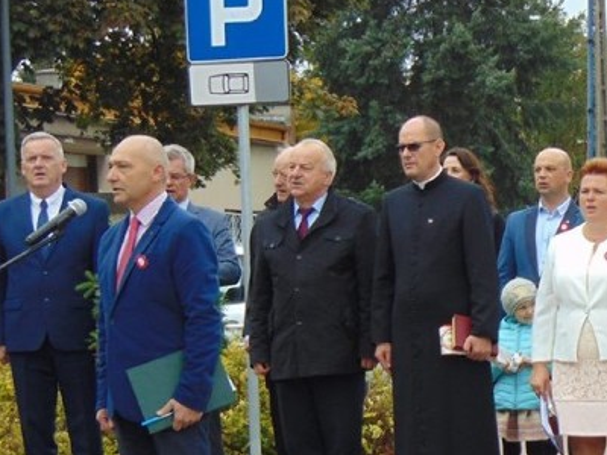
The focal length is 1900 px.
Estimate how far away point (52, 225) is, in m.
6.922
